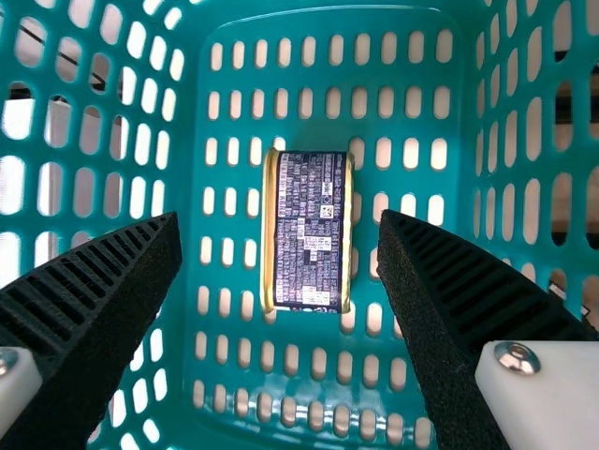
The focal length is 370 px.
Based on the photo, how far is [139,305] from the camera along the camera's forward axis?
105 mm

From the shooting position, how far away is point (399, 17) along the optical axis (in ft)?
0.79

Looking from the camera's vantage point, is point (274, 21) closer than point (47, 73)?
No

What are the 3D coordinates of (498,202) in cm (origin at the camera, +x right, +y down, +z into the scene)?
(10.8, -0.9, 19.7)

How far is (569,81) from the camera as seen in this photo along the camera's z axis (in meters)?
0.14

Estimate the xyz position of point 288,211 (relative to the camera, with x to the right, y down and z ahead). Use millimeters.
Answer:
(-6, -4, 203)

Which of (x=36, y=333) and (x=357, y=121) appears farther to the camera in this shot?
(x=357, y=121)

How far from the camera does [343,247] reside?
7.89 inches

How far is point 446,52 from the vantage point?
0.781 ft

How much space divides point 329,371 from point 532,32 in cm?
22.9

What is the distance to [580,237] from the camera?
0.14 m

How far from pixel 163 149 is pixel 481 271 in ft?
0.73

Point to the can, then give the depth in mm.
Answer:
[311, 232], 202 mm

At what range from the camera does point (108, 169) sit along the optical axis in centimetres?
20.4

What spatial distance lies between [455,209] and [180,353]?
0.22 meters

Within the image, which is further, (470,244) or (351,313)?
(351,313)

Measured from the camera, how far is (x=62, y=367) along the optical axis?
70 mm

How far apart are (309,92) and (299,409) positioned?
225 mm
